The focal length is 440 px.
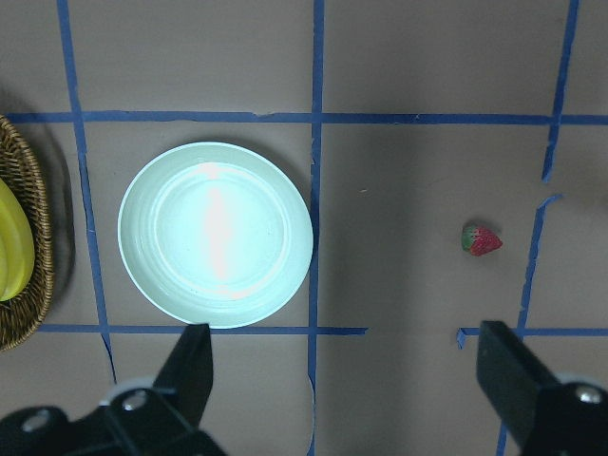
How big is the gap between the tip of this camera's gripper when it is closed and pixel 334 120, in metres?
0.32

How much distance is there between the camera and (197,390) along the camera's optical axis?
12.7cm

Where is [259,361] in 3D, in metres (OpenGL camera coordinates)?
(-0.061, -0.158, -0.519)

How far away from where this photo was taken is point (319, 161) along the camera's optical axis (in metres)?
0.45

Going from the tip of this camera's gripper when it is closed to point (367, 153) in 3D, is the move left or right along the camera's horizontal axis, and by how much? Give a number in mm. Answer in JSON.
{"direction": "right", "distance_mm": 45}

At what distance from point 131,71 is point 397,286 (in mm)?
350

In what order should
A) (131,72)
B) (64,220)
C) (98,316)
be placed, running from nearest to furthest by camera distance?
(131,72)
(64,220)
(98,316)

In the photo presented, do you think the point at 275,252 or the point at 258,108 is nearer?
the point at 258,108

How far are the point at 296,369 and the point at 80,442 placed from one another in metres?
0.45

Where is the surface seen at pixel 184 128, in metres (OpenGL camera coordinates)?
(-0.126, 0.097, -0.442)

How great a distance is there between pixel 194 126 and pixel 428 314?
325 mm

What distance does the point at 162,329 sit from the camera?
1.663 feet

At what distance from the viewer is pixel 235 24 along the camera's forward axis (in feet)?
1.36

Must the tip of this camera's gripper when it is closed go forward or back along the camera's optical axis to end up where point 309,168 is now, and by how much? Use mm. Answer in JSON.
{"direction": "forward", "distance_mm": 295}

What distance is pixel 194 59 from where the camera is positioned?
42.4 centimetres

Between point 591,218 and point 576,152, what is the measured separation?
7.5 cm

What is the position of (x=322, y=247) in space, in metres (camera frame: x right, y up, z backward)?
(0.012, -0.023, -0.479)

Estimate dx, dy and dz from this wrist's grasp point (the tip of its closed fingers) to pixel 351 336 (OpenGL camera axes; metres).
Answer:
(0.035, -0.088, -0.351)

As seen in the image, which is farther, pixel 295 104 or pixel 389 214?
pixel 389 214

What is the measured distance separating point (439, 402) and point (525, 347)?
45.8cm

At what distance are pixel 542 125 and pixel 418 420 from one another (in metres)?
0.37

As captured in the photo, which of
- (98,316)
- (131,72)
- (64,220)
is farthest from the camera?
(98,316)

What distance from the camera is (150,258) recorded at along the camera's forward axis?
0.47m

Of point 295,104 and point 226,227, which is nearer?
point 295,104

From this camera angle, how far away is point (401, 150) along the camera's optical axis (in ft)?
1.48

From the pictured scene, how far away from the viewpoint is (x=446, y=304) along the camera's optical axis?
499 millimetres

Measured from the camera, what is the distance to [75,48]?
421mm
